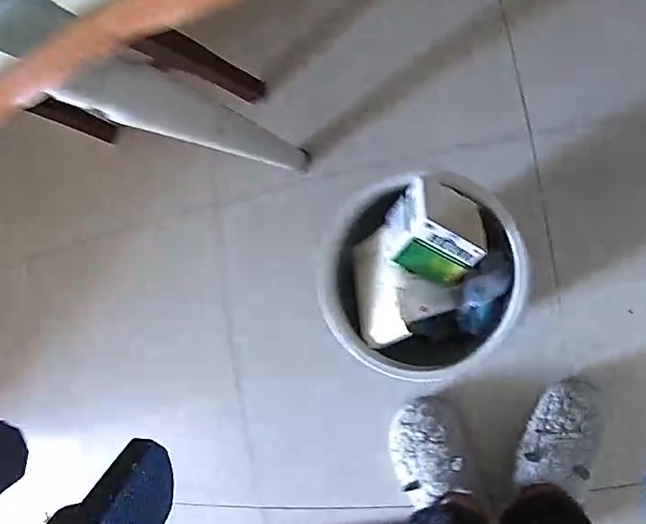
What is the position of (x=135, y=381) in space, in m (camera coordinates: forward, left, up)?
(1.173, 0.410, -0.252)

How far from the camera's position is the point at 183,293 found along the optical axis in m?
1.125

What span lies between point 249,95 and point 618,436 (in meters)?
0.879

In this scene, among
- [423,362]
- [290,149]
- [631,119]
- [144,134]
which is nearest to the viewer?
[423,362]

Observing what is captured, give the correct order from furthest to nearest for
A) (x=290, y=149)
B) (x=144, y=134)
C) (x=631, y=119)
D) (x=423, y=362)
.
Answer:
(x=144, y=134)
(x=290, y=149)
(x=631, y=119)
(x=423, y=362)

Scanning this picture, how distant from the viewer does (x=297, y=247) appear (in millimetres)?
1026

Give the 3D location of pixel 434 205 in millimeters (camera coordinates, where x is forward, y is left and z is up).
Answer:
(627, -123, 64)

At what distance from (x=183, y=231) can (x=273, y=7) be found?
1.584 feet

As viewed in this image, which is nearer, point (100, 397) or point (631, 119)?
point (631, 119)

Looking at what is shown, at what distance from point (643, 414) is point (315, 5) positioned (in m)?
0.943

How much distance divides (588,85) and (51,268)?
48.30 inches

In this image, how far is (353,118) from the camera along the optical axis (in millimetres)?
992

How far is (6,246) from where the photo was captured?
54.44 inches

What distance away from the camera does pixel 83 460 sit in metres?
1.244

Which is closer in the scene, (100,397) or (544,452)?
(544,452)

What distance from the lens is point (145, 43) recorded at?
2.467ft

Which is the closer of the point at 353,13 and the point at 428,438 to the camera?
the point at 428,438

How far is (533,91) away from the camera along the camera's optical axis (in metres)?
0.867

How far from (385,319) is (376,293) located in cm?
3.6

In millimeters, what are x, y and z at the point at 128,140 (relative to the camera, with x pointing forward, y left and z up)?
(1207, 439, 269)

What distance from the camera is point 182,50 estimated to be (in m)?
0.822

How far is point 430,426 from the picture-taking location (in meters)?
0.858

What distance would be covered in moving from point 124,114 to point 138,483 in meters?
0.571
